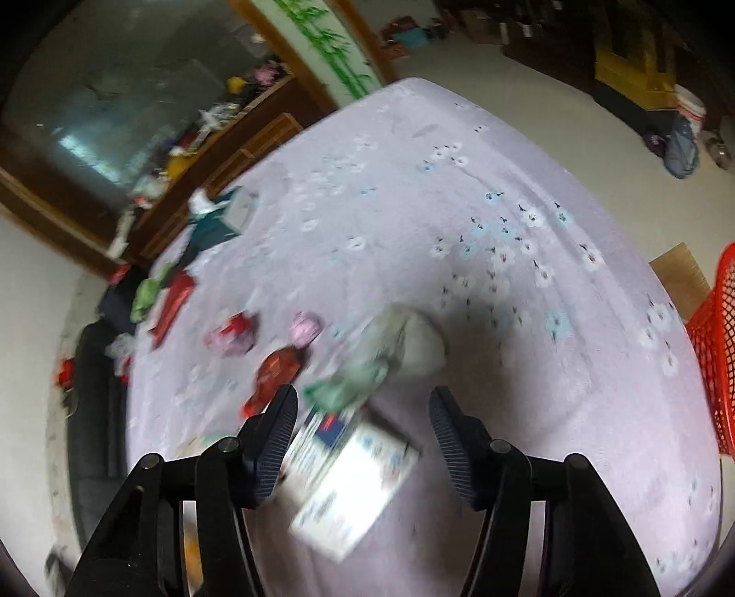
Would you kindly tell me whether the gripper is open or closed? The gripper is open.
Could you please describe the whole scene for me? A table covered with a pale, flower-patterned cloth fills most of the view, with small boxes and colourful wrapped items lying on it. Two black gripper fingers reach in from the bottom edge. Behind the table there are a cluttered wooden cabinet, a pale floor and part of a red basket.
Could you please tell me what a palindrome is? A palindrome is a word or phrase that reads the same forwards and backwards, such as "level".
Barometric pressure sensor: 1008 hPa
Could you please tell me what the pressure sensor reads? 1008 hPa
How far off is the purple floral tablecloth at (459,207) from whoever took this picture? 25.2 centimeters
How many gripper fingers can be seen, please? Two fingers
